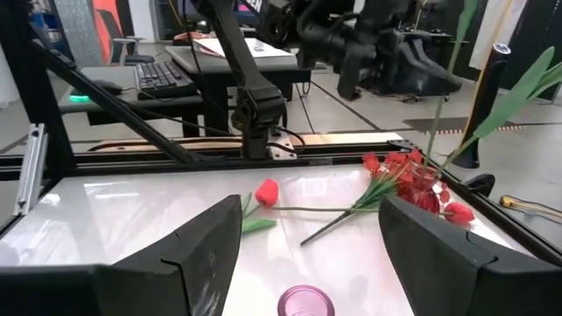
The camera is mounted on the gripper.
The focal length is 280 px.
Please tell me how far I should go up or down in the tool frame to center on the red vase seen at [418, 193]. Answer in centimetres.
The TCP, moving up or down in the end effector's frame to center on the red vase seen at [418, 193], needs to go 12 centimetres down.
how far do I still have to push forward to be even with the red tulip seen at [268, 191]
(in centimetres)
About 32 centimetres.
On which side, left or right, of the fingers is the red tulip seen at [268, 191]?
Left, that's it.
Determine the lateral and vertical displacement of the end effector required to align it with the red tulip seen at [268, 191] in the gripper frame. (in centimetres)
Shift 4 centimetres to the left and 16 centimetres down.
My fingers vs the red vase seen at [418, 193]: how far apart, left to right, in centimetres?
That's 17 centimetres to the right.
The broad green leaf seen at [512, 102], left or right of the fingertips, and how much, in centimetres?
About 21 centimetres to the right, I think.
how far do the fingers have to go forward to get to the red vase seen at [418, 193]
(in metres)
0.24 metres more.
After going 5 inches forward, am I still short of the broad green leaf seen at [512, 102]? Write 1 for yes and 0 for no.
1
